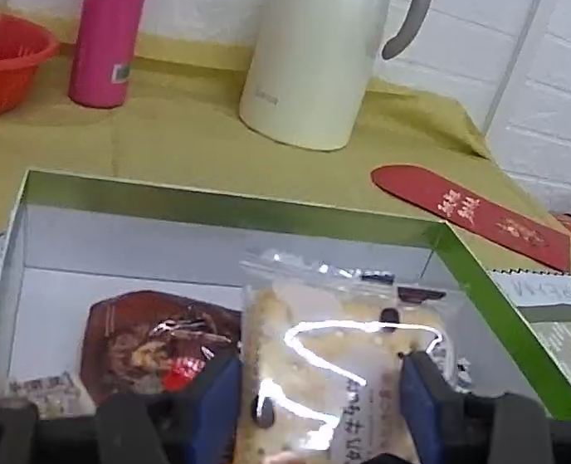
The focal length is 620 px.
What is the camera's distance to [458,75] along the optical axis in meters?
0.811

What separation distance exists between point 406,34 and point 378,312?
0.491m

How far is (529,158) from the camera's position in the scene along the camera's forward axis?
91.9cm

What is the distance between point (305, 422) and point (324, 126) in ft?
1.779

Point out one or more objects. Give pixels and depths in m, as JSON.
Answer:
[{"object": "cracker packet", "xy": [339, 369], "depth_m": 0.154}, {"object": "dark brown packet", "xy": [152, 336], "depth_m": 0.318}, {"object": "green snack box", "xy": [243, 203], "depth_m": 0.374}, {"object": "pink bottle", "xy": [114, 12], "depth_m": 0.569}, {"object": "red envelope", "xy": [471, 216], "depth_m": 0.621}, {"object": "cream thermos jug", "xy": [326, 29], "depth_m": 0.609}]

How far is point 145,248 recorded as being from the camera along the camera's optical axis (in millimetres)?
375

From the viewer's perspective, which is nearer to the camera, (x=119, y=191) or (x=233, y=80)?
(x=119, y=191)

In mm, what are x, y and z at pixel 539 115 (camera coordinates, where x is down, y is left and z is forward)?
(-178, -386, 879)

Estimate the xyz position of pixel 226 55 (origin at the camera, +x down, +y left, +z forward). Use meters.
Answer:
(-0.206, 0.072, 0.703)

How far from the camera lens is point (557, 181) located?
0.963 metres

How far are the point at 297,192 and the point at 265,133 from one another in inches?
4.93

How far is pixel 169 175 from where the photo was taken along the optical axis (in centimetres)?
52.9

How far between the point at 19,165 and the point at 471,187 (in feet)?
1.610

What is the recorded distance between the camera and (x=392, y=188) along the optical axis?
24.97 inches

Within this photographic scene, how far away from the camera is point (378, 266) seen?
1.395 ft

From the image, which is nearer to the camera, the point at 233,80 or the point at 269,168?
the point at 269,168

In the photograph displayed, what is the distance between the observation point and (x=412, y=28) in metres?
0.590

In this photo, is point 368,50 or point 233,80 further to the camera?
point 233,80
